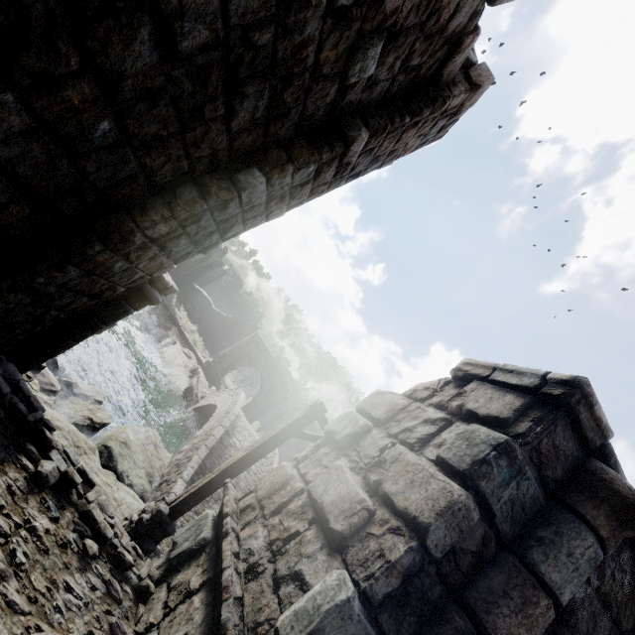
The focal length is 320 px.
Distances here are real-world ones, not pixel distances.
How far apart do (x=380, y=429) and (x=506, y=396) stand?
1604 millimetres

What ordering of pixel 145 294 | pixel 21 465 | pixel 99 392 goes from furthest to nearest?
1. pixel 99 392
2. pixel 145 294
3. pixel 21 465

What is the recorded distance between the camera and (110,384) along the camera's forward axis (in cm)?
1562

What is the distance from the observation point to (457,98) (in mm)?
4363

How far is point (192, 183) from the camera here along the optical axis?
3.32m

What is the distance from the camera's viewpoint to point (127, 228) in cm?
312

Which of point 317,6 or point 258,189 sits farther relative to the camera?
point 258,189

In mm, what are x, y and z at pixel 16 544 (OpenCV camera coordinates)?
(-2623, 1975, 2766)

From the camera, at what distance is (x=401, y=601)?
8.23ft

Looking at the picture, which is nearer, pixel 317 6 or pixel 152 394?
pixel 317 6

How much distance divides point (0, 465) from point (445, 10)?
6.07m

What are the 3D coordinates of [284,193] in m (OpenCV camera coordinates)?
(-0.44, -1.62, 4.16)

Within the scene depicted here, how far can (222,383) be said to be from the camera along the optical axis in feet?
116

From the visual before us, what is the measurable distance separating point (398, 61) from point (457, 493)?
4283 mm

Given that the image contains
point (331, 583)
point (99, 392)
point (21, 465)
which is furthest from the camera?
point (99, 392)

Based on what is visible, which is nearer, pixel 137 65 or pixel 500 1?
pixel 137 65

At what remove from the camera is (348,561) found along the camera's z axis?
272 cm

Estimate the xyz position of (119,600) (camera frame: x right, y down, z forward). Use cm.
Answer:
(-208, 298, 334)

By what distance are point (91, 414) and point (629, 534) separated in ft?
39.2

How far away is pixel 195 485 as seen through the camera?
628 centimetres

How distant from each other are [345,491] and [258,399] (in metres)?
30.4

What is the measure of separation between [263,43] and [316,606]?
4191mm

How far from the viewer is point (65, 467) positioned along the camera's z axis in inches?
140
